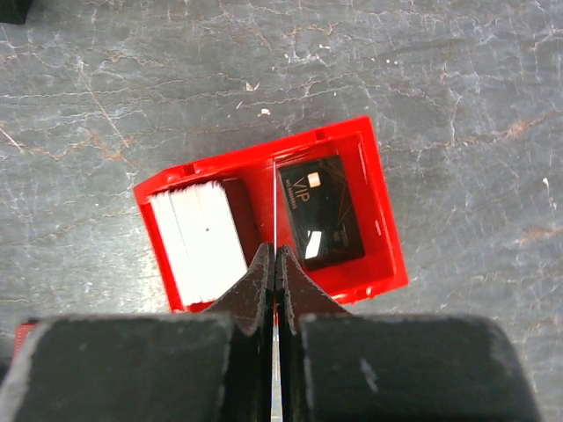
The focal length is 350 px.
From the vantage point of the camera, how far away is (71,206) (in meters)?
0.298

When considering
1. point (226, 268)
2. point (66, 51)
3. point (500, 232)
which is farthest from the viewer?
point (500, 232)

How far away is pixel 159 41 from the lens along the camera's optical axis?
0.293 m

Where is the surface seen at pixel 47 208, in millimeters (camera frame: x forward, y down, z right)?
(298, -3, -203)

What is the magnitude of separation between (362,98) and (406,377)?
305 mm

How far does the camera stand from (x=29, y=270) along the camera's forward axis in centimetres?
30.0

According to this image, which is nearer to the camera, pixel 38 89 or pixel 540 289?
pixel 38 89

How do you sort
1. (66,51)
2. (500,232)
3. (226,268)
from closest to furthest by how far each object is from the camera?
(226,268) < (66,51) < (500,232)

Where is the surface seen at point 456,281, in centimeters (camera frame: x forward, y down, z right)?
(32.1, 6.5, 16.5)

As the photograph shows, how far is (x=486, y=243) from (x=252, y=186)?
0.734 ft

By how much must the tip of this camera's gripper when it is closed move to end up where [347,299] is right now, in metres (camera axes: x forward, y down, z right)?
(0.085, 0.042, 0.048)

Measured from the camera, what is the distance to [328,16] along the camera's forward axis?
29.9 cm

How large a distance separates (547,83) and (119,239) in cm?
41.3

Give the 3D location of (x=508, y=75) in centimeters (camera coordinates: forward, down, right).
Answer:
(31.2, -12.5, 20.8)

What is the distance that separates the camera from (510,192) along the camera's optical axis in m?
0.319

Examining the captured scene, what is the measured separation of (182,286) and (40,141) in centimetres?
18.2

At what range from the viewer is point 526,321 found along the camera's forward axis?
0.328 m

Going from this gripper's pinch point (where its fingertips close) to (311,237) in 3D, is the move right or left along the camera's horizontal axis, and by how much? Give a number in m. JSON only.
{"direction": "right", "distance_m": 0.029}

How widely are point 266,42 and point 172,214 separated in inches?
6.70

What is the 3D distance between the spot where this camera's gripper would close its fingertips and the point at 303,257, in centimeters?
15.0

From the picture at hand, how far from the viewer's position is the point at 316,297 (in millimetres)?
90

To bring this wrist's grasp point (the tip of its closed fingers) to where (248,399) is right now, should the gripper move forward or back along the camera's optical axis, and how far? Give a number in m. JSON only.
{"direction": "back", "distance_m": 0.095}

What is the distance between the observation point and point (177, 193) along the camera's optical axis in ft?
0.810

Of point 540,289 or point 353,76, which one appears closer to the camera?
point 353,76

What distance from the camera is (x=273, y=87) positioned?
11.83 inches

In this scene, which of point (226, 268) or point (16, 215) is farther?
point (16, 215)

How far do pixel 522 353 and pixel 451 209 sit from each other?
159 mm
